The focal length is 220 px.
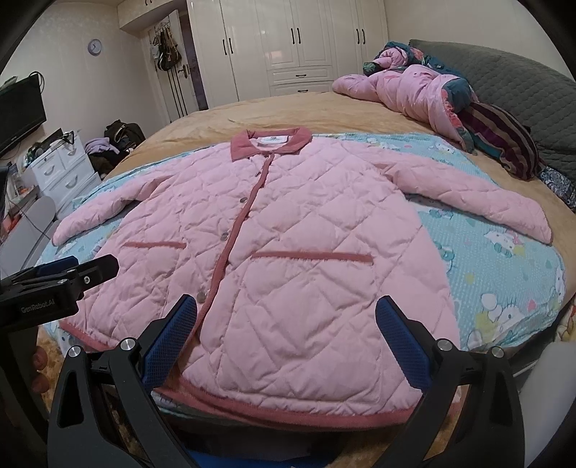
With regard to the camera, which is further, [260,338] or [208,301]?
[208,301]

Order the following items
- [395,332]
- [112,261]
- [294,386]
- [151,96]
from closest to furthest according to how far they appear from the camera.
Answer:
[395,332] → [112,261] → [294,386] → [151,96]

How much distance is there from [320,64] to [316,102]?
4.937 feet

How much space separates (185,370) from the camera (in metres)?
0.17

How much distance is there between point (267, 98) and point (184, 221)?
5.121 feet

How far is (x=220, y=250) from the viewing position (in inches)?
11.13

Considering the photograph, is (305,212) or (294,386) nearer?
(294,386)

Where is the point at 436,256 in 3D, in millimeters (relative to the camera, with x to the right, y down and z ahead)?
(177, 24, 217)

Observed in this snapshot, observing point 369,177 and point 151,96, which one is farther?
point 151,96

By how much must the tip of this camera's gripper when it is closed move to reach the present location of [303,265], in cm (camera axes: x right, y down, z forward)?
(1.8, -0.4, 11.3)

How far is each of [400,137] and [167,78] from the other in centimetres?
329.3

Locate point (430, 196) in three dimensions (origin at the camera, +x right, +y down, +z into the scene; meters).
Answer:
(0.261, -0.073, 0.333)

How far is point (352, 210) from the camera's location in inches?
12.05

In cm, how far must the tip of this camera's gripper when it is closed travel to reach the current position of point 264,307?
8.6

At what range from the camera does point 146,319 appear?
0.21 meters

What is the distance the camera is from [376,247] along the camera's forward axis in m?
0.25

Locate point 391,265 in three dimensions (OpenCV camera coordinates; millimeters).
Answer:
(116, 32, 224)

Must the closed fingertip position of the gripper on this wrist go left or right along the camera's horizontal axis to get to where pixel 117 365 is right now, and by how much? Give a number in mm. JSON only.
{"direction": "left", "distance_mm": 59}

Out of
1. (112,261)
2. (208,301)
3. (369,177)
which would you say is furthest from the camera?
(369,177)

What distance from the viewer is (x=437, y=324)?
0.16 meters

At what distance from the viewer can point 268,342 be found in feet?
0.59

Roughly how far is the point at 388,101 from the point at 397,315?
1276mm

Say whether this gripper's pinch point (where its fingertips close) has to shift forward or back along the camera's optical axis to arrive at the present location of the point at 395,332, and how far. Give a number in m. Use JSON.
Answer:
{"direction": "back", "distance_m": 0.046}

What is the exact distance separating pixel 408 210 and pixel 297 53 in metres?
2.67

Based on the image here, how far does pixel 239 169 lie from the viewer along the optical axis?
1.587 feet

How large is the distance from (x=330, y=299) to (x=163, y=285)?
19.9 centimetres

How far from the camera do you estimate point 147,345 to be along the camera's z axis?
6.5 cm
